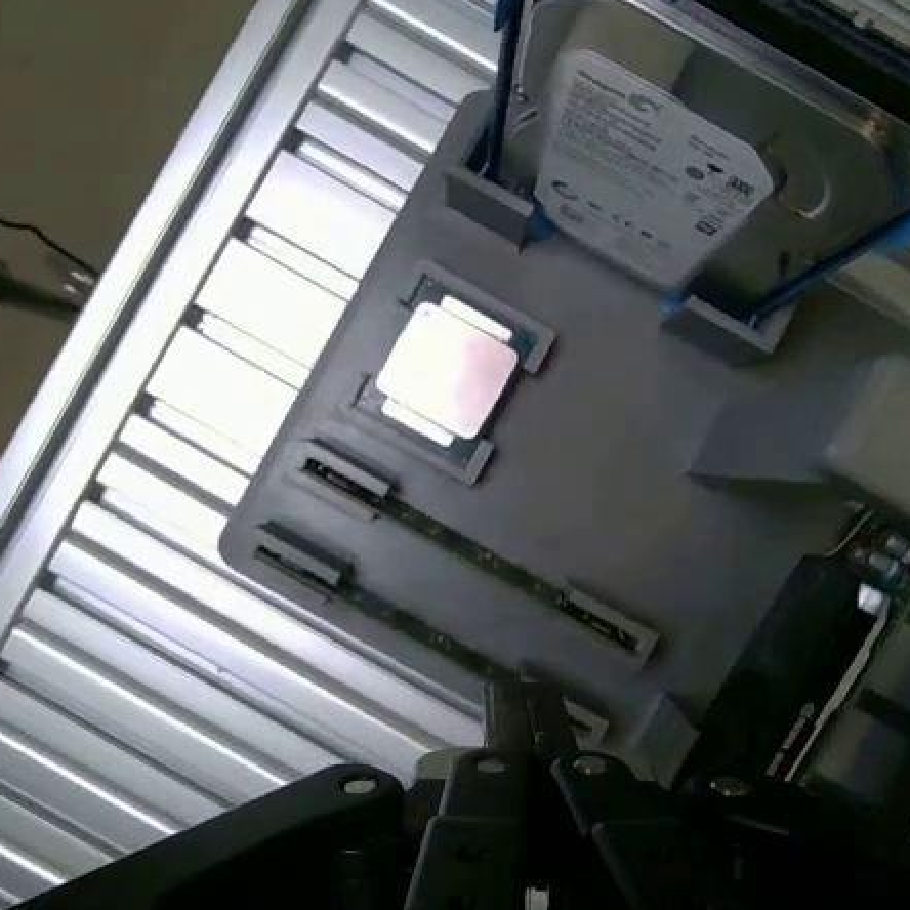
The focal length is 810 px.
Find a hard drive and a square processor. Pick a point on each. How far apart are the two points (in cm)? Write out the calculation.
Hard drive: pixel (718, 132), depth ≈ 18.7 cm
Square processor: pixel (449, 367), depth ≈ 29.3 cm
Difference across the image ≈ 7.6 cm
Depth difference = 29.3 - 18.7 = 10.6 cm
Distance = √(difference across the image² + depth difference²) = √(7.6² + 10.6²) = 13.0 cm
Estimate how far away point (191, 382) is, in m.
0.316
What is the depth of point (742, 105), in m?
0.174
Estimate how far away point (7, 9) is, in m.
1.175
